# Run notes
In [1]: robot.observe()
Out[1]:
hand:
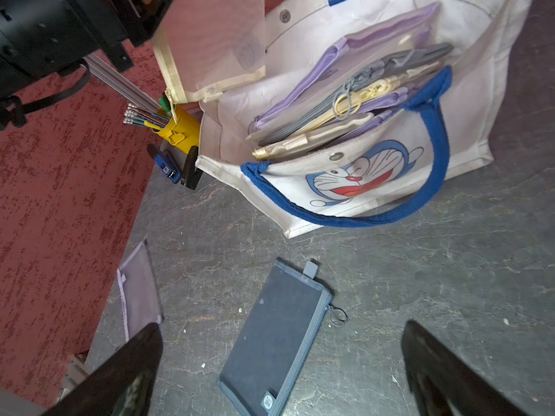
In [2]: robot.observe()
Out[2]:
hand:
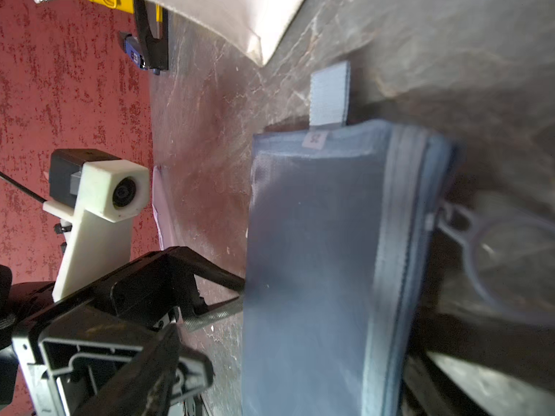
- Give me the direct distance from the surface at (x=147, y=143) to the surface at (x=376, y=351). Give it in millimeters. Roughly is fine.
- Roughly 713 mm in a straight line.
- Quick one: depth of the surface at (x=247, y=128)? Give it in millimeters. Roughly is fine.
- Roughly 181 mm.
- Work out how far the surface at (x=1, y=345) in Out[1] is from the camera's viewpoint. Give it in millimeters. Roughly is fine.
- Somewhere near 567 mm.
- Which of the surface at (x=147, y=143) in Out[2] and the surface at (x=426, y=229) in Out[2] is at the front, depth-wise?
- Pretty sure it's the surface at (x=426, y=229) in Out[2].
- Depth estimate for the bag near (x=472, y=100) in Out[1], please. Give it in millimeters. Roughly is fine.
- Approximately 241 mm.
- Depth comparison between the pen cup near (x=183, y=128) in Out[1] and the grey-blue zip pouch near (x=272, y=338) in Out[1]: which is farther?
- The pen cup is the more distant one.
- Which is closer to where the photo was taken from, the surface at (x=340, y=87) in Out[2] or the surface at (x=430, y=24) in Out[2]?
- Should be the surface at (x=430, y=24) in Out[2].
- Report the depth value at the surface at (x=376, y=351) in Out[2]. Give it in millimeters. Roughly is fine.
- About 91 mm from the camera.
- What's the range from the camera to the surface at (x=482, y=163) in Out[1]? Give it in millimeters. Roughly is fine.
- It's roughly 332 mm from the lens.
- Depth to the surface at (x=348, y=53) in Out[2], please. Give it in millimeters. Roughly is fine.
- Somewhere near 101 mm.
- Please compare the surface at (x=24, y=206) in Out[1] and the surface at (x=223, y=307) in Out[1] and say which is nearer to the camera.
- Closer: the surface at (x=223, y=307) in Out[1]
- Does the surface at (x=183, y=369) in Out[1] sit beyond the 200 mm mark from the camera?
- yes
